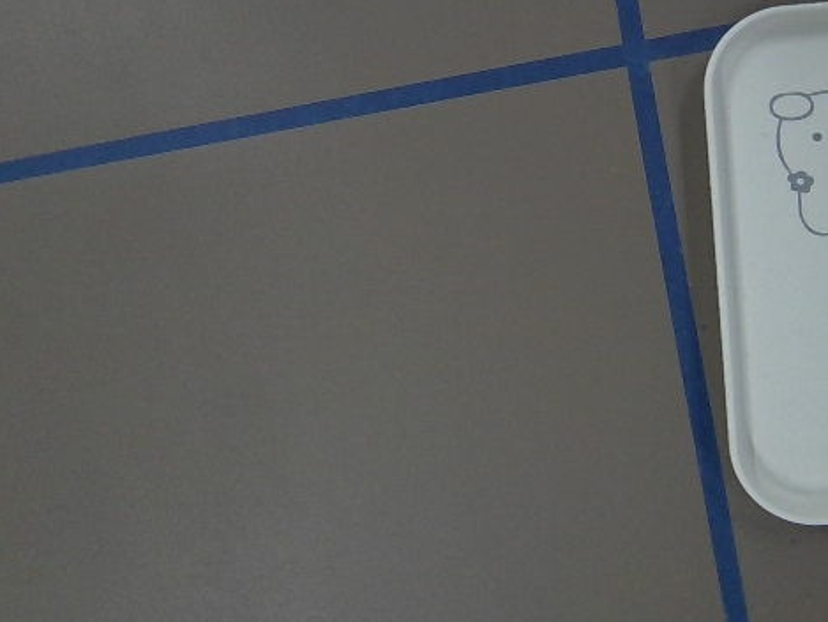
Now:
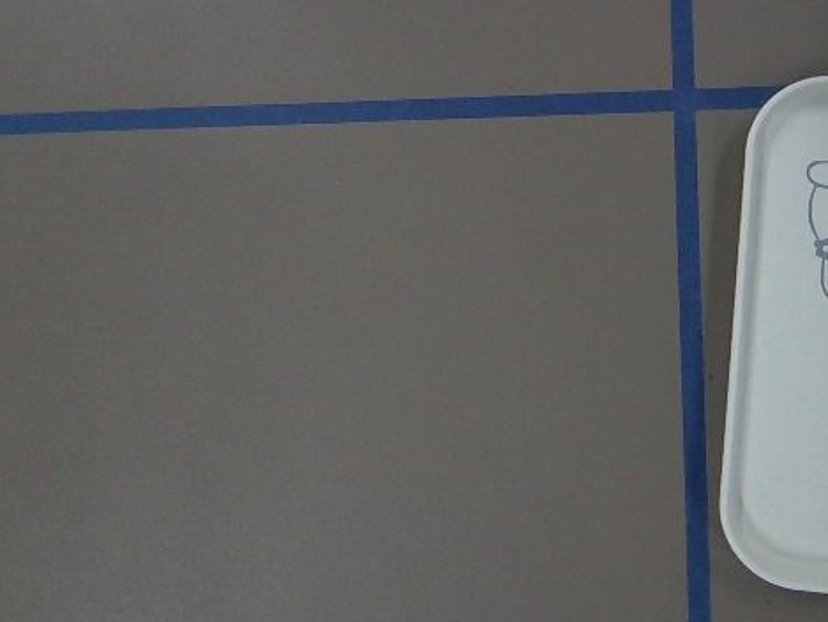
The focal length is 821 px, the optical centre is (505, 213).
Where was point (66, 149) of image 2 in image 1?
[23, 197]
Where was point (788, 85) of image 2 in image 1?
[737, 22]
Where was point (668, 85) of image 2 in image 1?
[617, 41]
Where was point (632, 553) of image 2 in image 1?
[651, 513]
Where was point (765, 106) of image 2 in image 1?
[717, 47]
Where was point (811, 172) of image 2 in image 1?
[774, 106]
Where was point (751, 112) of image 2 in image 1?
[704, 55]
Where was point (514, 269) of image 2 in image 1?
[491, 249]
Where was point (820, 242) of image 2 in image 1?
[793, 176]
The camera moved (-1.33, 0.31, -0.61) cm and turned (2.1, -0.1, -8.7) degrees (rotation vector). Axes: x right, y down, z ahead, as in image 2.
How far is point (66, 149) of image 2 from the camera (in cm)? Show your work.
Same point in image 1: (23, 197)
Lens distortion: small
Corrected for the turn = (23, 197) rotated by (-2.1, 0.1, 8.7) degrees = (31, 155)
Disparity in x = 31 − 66 = -35 px
Pixels from centre = 31 − 505 = -474 px
Depth = (focal length × move right − pixels from centre × move ahead) / disparity = (821 × (-1.33) − (-474) × (-0.61)) / (-35) = (-1091.93 − 289.14) / (-35) = -1381.07 / (-35) = 39.5 cm
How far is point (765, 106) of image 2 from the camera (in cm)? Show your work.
Same point in image 1: (717, 47)
Lens distortion: small
Corrected for the turn = (717, 47) rotated by (-2.1, 0.1, 8.7) degrees = (738, 112)
Disparity in x = 738 − 765 = -27 px
Pixels from centre = 738 − 505 = 233 px
Depth = (focal length × move right − pixels from centre × move ahead) / disparity = (821 × (-1.33) − 233 × (-0.61)) / (-27) = (-1091.93 − (-142.13)) / (-27) = -949.8 / (-27) = 35.2 cm
